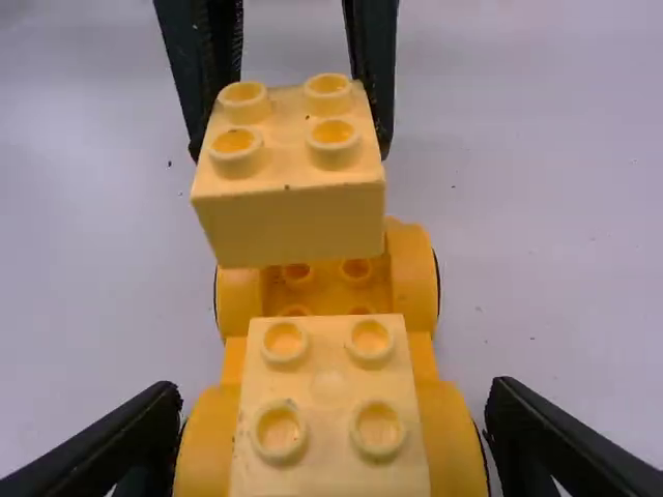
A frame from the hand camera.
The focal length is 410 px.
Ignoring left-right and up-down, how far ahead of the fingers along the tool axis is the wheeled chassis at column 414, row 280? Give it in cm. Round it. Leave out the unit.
2

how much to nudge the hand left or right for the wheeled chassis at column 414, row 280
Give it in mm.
right: 20

